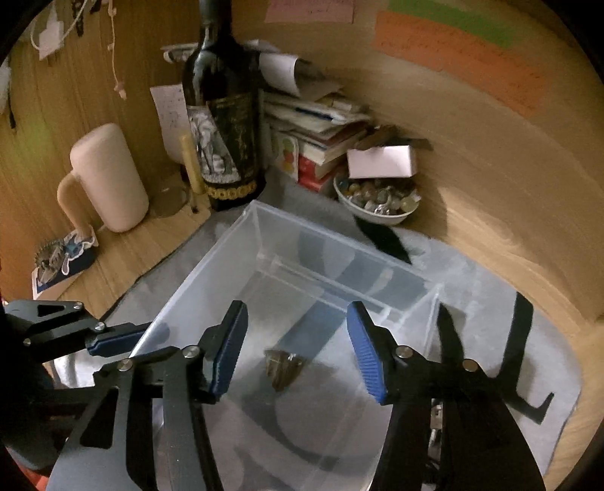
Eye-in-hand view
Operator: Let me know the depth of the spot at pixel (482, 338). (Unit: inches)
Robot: I'd say 7 in.
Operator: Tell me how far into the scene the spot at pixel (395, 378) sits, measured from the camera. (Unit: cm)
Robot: It's about 6 cm away.
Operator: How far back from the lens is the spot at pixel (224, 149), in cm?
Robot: The depth is 20 cm.
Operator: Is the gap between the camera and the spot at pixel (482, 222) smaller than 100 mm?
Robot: No.
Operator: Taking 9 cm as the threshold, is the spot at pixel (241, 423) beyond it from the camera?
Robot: Yes.
